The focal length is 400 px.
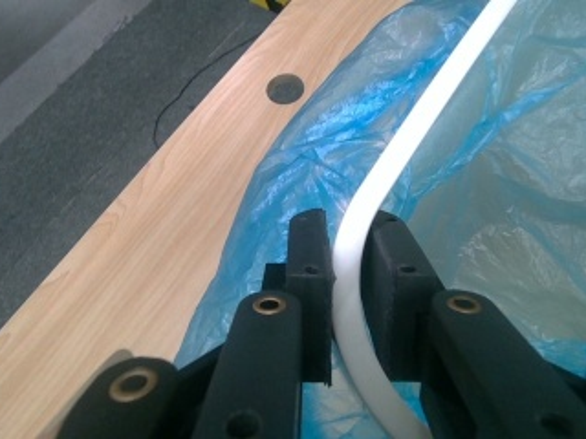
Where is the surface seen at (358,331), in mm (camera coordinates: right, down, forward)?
(14, 24, 83)

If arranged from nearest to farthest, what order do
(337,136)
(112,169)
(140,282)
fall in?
(337,136) < (140,282) < (112,169)

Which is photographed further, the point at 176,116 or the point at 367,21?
the point at 176,116

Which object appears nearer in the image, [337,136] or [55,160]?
[337,136]

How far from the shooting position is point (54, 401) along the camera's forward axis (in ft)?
1.310

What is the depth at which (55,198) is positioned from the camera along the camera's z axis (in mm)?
1185

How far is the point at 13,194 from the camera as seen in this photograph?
3.946 ft

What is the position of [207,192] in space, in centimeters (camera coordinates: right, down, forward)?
(-9.9, -3.1, 46.8)

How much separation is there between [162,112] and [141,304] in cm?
97.3

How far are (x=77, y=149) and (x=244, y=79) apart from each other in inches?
36.78

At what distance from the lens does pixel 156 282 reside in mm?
434

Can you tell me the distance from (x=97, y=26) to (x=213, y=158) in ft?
4.183

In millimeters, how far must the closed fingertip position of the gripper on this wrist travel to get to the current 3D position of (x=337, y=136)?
37

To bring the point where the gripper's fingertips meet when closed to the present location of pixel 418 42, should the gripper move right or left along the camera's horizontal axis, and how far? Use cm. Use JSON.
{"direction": "right", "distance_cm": 3.4}

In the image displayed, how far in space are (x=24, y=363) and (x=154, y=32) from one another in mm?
1280

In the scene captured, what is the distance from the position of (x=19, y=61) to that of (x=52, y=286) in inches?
52.59

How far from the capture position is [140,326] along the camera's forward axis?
418 mm

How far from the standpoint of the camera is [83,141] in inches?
49.24

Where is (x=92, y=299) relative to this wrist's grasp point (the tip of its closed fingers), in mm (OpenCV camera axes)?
(-229, 79, 321)

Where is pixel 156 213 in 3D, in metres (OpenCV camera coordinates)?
(-0.158, -0.008, 0.465)

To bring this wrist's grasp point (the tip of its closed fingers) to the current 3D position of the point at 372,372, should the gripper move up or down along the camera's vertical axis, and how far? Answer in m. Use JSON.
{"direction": "down", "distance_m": 0.024}

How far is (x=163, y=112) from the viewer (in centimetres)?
126.2

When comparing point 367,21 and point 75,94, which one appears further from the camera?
point 75,94

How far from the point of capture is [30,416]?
396mm

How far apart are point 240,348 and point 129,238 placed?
17.08 inches

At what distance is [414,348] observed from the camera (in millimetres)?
79

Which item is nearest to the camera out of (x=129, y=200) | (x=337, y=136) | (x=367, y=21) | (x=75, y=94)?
(x=337, y=136)
